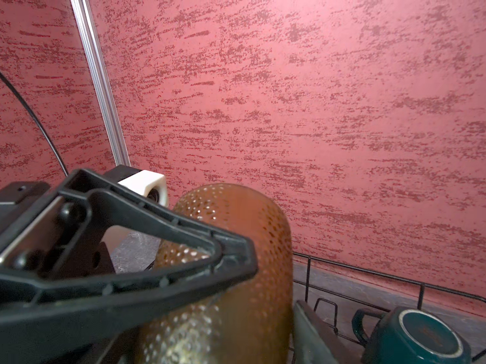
- If you tore the picture into two strips with a vertical tear separating the teal mug at (417, 355) from the dimpled brown mug at (217, 344), which strip would the teal mug at (417, 355) be on, the right or left strip?
- Right.
- In the camera view, is neither 'the gripper is right of the teal mug at (417, 355)' nor 'the teal mug at (417, 355) is left of the gripper' false?
- No.
